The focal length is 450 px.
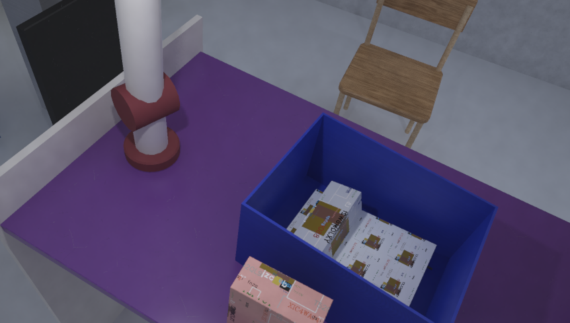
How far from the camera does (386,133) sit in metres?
2.594

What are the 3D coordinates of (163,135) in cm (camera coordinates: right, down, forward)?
(-28.4, -6.0, 105.9)

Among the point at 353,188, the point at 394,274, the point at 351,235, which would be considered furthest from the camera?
the point at 353,188

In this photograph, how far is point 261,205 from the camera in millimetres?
918

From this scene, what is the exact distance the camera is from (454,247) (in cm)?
101.6

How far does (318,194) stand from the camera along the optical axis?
3.527 ft

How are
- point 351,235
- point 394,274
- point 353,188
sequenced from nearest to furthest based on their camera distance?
point 394,274 → point 351,235 → point 353,188

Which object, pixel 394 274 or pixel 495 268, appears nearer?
pixel 394 274

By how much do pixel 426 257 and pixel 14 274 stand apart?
163.5cm

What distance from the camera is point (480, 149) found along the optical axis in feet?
8.595

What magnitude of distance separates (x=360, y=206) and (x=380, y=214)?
0.102 m

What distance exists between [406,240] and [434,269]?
0.109m

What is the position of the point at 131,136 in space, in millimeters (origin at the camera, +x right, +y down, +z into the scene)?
(-375, -60, 1108)

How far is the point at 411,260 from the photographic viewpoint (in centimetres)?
95.5

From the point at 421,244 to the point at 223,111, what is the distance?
62.4 centimetres

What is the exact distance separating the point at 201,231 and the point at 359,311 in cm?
39.3

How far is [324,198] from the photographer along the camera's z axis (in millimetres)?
981

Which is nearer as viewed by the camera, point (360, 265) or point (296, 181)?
point (360, 265)

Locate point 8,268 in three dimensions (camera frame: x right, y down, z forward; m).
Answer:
(-1.109, 0.427, 1.820)

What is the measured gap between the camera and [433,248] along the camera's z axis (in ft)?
3.204

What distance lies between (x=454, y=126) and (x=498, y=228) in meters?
1.693

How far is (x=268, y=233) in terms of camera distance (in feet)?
2.700

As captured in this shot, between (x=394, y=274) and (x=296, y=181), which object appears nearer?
(x=394, y=274)
